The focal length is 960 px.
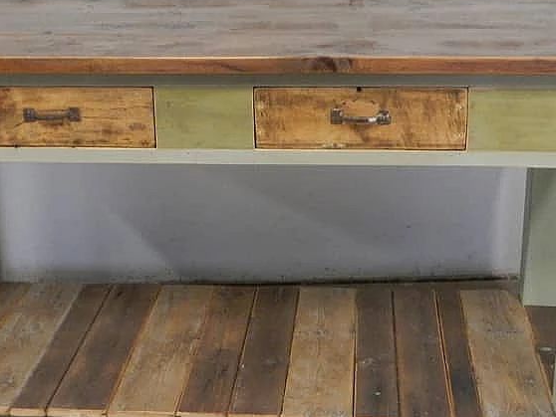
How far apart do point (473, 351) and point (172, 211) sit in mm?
1012

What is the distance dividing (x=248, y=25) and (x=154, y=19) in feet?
0.75

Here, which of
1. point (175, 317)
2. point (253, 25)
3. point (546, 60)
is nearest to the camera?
point (546, 60)

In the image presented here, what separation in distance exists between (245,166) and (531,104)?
1201 mm

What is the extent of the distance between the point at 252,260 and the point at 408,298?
54 centimetres

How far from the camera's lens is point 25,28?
81.3 inches

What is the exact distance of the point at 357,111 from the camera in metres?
1.82

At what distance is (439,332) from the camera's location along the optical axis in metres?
2.43

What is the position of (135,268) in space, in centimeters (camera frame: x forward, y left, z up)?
(294, 44, -18)

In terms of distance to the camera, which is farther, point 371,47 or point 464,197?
point 464,197

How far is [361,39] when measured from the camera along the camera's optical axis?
1.91 meters

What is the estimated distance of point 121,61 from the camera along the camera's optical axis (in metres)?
1.78

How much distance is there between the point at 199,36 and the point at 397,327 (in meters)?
0.95

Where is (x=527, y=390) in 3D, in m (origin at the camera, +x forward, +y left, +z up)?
(2.17, -0.56, -0.41)

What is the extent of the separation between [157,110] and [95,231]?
3.66 ft

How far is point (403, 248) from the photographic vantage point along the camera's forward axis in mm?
2903

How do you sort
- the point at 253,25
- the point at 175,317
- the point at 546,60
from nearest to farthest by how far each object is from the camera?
the point at 546,60 → the point at 253,25 → the point at 175,317

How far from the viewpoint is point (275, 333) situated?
7.96ft

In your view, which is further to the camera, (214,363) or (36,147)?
(214,363)

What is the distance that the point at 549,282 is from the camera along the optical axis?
2539 millimetres

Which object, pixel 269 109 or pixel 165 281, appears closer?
pixel 269 109

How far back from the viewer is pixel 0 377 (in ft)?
7.40

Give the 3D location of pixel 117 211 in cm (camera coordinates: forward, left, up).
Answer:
(287, 48, -1)
